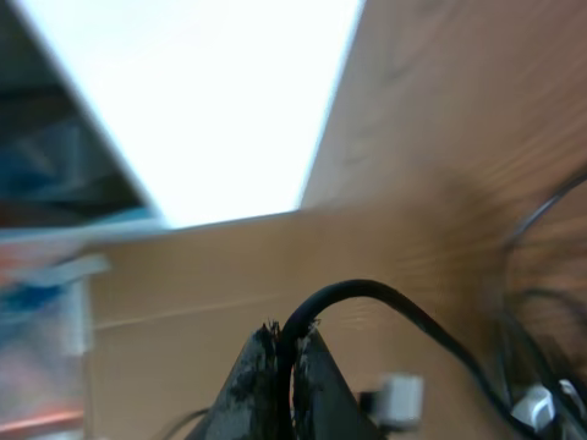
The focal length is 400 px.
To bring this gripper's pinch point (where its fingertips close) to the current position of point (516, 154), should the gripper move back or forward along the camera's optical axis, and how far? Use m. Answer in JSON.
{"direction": "forward", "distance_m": 0.163}

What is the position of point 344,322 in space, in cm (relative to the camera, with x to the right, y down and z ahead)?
(9.6, 19.4, 76.0)

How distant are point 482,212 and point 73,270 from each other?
1032 mm

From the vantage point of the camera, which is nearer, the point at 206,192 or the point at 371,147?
the point at 371,147

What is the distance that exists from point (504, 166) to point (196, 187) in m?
0.711

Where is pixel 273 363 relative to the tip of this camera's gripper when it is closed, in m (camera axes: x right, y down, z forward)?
(0.001, -0.008, -0.022)

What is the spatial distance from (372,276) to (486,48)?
1.163 feet

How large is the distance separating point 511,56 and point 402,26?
0.495ft

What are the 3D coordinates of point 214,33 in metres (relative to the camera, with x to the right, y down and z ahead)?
(-0.095, -0.223, 0.468)

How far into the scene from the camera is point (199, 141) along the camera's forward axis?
697 millimetres

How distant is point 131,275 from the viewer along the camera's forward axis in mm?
1036

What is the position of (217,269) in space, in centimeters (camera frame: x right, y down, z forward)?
(-20.7, 13.4, 106.5)

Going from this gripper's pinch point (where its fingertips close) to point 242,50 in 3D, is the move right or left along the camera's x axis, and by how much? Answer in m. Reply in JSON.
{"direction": "left", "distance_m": 0.061}

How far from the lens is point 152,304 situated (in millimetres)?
1018

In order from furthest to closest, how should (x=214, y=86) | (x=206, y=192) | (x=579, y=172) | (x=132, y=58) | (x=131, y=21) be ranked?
1. (x=206, y=192)
2. (x=214, y=86)
3. (x=132, y=58)
4. (x=131, y=21)
5. (x=579, y=172)

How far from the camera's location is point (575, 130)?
214 millimetres

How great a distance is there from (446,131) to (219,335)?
0.838 meters

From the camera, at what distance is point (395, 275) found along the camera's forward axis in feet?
1.590

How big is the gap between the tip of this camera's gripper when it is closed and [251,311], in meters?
0.973

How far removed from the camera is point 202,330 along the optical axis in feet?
3.317

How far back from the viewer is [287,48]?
0.514 meters

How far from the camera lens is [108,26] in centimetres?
42.8

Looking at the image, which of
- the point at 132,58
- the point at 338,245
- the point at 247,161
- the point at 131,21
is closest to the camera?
the point at 131,21

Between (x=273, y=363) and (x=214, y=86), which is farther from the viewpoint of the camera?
(x=214, y=86)

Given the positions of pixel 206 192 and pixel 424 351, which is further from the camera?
pixel 206 192

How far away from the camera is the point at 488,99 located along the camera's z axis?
275 mm

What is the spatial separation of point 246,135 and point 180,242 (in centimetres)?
48.6
